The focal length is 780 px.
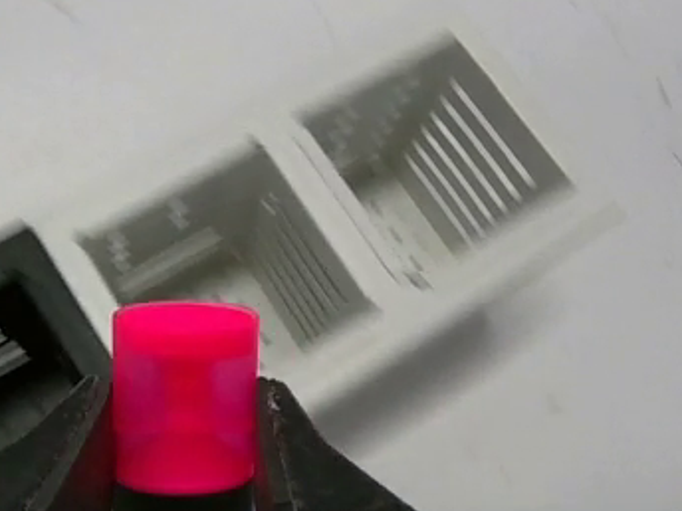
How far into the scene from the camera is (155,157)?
27.5 centimetres

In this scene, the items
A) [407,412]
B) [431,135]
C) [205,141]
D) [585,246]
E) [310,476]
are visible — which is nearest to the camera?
[310,476]

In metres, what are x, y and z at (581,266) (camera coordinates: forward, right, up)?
(0.447, 0.128, -0.007)

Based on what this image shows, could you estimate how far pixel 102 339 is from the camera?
0.25m

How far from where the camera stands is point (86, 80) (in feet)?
1.40

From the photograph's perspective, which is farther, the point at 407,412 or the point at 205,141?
the point at 407,412

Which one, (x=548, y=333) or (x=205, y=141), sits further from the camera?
(x=548, y=333)

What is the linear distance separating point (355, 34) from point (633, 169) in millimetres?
177

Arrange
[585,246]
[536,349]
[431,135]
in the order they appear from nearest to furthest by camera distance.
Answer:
1. [431,135]
2. [536,349]
3. [585,246]

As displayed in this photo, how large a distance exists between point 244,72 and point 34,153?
12.8 cm

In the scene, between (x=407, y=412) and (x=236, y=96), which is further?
(x=236, y=96)

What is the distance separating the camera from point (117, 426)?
0.13m

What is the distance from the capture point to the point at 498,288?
0.29 meters

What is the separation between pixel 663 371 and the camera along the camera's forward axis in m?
0.43

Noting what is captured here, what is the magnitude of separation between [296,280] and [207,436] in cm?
19.7

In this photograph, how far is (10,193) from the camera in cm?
39.4

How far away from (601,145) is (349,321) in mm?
257

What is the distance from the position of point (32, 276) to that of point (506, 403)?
0.25 metres

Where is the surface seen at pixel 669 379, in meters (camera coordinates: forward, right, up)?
(0.433, 0.169, -0.066)

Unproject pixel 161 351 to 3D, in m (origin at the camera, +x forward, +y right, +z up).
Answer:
(0.124, -0.029, -0.016)

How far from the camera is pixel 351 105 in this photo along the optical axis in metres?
0.31

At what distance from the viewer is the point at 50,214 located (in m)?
0.26

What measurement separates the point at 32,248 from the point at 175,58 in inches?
8.70
